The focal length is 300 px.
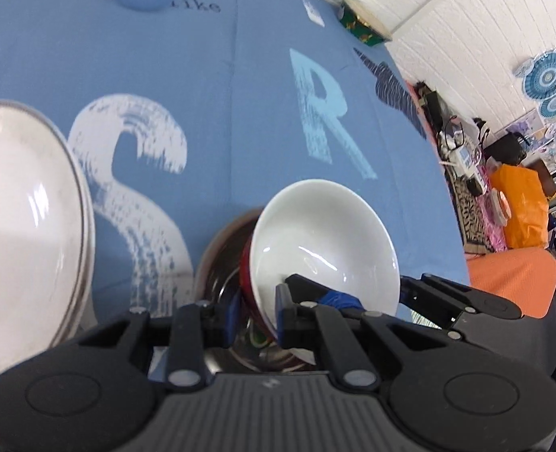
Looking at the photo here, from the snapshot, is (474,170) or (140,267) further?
(474,170)

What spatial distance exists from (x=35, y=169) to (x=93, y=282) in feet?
0.27

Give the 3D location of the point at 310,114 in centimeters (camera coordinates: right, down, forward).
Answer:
(4.1, -13.9, 35.7)

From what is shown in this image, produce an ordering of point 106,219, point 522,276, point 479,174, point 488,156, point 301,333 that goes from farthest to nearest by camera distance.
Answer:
point 488,156 > point 479,174 > point 522,276 > point 106,219 > point 301,333

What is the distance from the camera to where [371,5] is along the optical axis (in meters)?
0.64

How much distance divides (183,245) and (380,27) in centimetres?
72.8

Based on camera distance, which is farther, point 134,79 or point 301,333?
point 134,79

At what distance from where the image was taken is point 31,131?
132 millimetres

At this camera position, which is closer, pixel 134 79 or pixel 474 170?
pixel 134 79

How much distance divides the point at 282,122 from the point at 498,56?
102.5 cm

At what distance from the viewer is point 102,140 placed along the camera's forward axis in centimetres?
20.2

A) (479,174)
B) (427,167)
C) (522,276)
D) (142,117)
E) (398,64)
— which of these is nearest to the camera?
(142,117)

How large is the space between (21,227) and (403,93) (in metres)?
0.71

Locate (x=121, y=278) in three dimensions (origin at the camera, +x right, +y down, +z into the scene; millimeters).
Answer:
(-105, 36, 180)

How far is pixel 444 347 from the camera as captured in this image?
0.07m

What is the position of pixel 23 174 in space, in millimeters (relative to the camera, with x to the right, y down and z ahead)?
(-164, -32, 139)

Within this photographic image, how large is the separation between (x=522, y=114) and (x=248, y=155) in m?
1.47

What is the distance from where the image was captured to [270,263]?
18.4 cm

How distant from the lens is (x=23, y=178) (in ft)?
0.46

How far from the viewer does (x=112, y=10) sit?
247mm

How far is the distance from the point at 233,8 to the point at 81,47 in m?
0.26

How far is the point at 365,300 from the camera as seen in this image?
19.1cm

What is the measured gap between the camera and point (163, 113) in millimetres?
242
